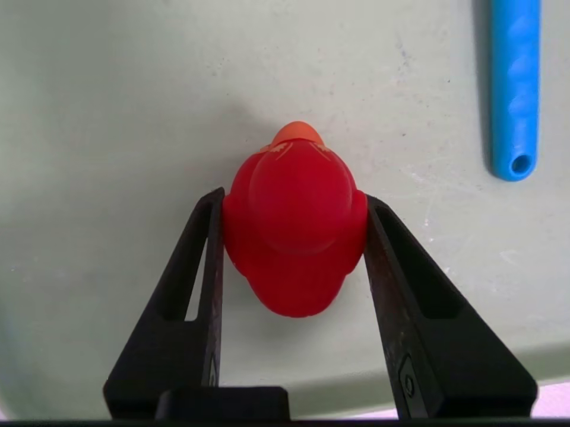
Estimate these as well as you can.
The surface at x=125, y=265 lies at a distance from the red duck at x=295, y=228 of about 70 mm.
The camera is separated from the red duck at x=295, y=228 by 107 mm.
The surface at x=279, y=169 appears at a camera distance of 107 mm.
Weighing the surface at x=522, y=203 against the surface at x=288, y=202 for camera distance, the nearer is the surface at x=288, y=202.
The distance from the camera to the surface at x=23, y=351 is 138 mm.
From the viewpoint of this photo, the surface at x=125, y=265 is 136 mm away.
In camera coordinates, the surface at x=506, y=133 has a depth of 134 mm.
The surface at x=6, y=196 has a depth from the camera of 129 mm.
